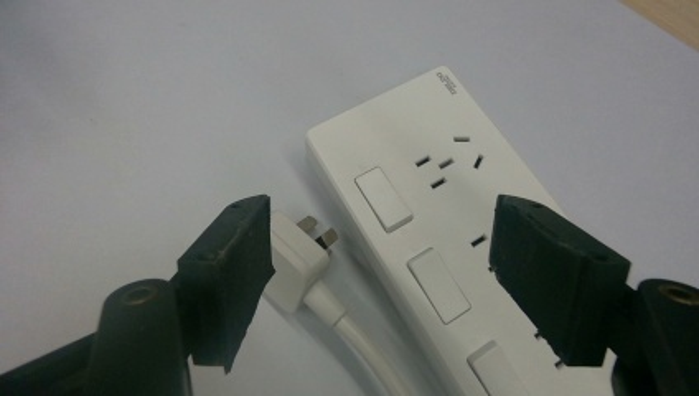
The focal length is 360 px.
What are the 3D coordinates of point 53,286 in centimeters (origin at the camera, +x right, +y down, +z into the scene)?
(-14.2, 4.2, 17.1)

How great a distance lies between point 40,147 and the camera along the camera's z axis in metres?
0.20

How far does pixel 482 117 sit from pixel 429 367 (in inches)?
4.74

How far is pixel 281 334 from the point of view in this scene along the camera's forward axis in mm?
166

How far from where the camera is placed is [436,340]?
143 mm

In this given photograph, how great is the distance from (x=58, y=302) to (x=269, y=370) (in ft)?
0.35

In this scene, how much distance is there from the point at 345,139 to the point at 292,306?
8.0 cm

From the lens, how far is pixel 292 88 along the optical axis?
21.1 cm

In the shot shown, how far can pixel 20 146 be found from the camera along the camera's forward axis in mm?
196

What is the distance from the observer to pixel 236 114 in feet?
0.67

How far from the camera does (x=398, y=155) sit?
0.554 feet

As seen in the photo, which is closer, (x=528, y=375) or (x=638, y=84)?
(x=528, y=375)

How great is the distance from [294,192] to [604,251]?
5.68 inches

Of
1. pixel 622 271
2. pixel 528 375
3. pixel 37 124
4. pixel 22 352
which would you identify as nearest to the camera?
pixel 622 271

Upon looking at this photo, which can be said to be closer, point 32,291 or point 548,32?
point 32,291

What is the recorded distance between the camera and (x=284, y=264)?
14.3cm

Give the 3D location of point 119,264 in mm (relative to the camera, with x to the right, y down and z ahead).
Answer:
(-113, 33, 175)

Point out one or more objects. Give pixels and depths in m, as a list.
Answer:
- white plastic power strip [445,240]: 0.156 m
